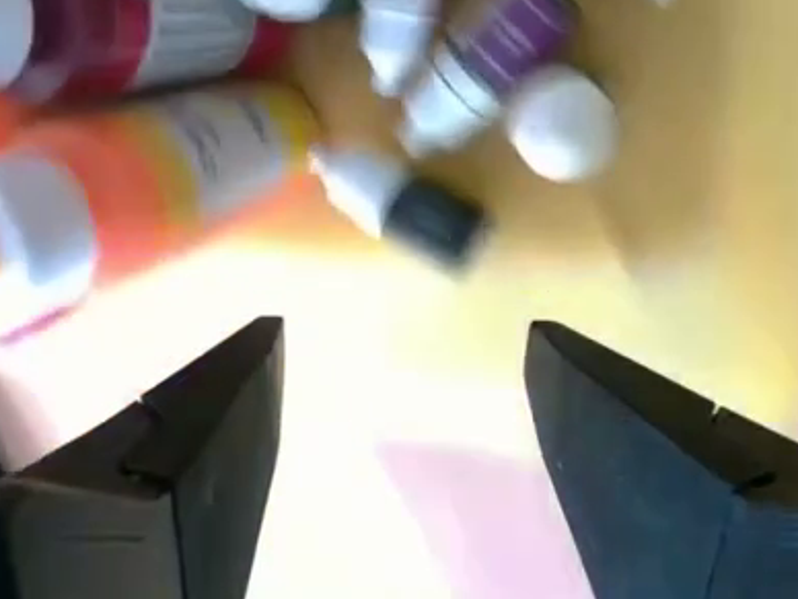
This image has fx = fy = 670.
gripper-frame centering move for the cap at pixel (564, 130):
0.034 metres right; 0.029 metres up.
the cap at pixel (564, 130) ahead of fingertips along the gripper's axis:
0.046 metres.
